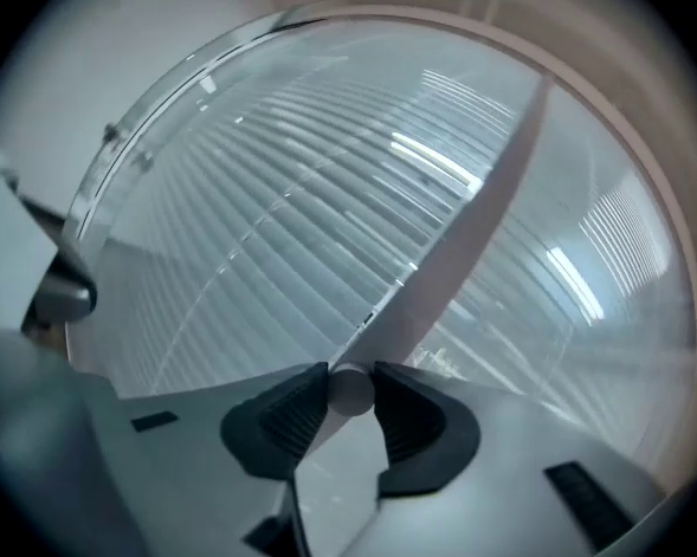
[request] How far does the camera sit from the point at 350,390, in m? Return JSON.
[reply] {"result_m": 0.105}
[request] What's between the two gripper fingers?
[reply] A small round pale piece is between the fingers.
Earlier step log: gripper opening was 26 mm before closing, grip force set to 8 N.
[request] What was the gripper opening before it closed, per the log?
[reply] The gripper opening was 26 mm before closing.
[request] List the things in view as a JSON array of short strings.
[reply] ["dark ridged gripper fingers", "small round pale piece", "long pale tapered strip", "clear rounded surface with a rim", "bright reflections", "light grey gripper body"]
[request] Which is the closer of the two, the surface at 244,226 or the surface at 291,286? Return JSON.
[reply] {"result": "surface at 291,286"}
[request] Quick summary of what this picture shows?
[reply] A wrist-camera view of a gripper with two dark ridged fingers around a small round pale piece, in front of a large clear, shiny rounded surface with streaks and reflections.
